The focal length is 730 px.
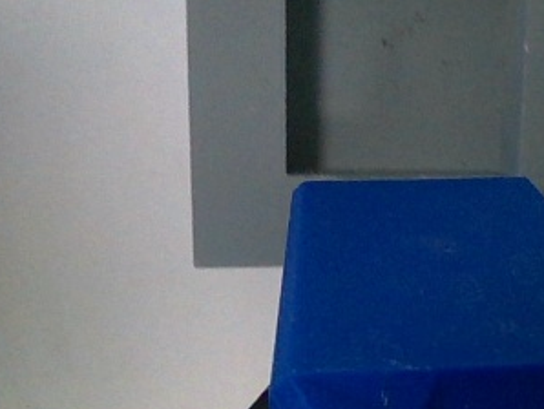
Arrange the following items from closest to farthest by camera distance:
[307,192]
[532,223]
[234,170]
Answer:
[532,223] → [307,192] → [234,170]

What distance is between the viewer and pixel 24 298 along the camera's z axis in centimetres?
23.9

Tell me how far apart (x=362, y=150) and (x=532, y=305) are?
0.084 meters

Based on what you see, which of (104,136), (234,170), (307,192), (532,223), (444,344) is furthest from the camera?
(104,136)

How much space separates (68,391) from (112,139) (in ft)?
0.270

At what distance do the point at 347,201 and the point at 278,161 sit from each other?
0.100ft

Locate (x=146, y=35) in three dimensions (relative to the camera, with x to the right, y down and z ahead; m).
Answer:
(-0.037, -0.051, 0.232)

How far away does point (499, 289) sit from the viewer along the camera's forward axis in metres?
0.087

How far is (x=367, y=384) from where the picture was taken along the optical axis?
0.071 m

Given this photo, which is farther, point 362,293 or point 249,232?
point 249,232

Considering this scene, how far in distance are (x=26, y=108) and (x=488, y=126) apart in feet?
0.464

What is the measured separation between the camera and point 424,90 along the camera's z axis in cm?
16.3

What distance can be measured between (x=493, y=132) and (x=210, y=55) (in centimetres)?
6.5

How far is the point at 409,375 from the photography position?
71 millimetres

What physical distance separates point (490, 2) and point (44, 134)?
0.140 metres

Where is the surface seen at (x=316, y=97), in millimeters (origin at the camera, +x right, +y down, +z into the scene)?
(10, -23, 160)

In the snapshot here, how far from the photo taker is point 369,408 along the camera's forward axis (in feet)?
0.233

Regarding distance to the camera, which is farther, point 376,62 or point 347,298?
point 376,62

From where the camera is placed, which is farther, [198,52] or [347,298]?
[198,52]

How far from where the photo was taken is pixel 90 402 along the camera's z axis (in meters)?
0.244

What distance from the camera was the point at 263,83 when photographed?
15.1 cm

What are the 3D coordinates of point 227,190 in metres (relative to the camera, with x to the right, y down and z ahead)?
(-0.009, -0.003, 0.154)

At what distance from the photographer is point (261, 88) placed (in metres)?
0.151
